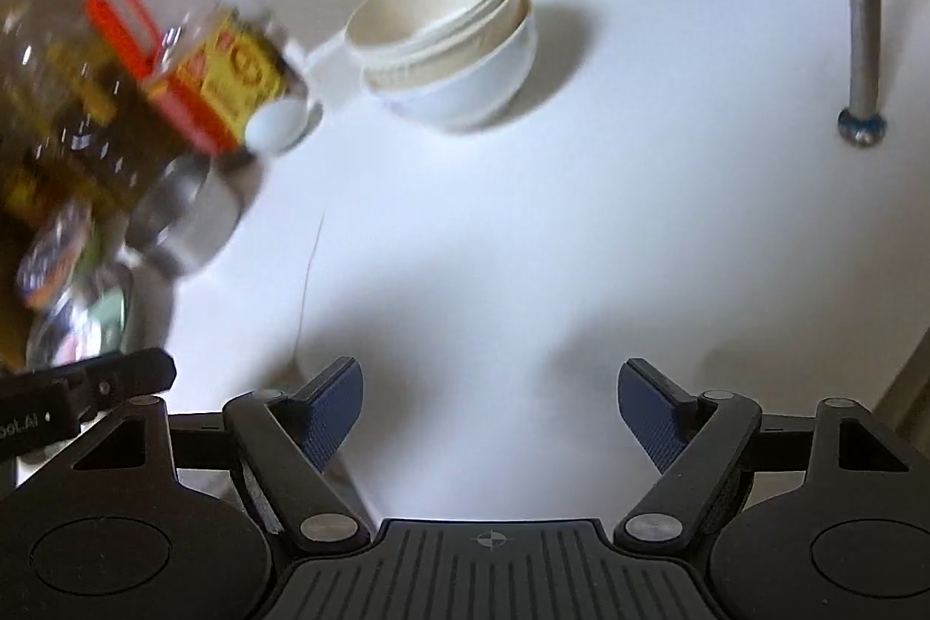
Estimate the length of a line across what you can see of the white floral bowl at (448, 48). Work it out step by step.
Physical span ≈ 10.2 cm
Edges: (376, 88), (523, 13)
Span in pixels = √((523 − 376)² + (88 − 13)²) = 165 px
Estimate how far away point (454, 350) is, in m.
0.28
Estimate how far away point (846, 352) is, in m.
0.20
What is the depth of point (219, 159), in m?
0.49
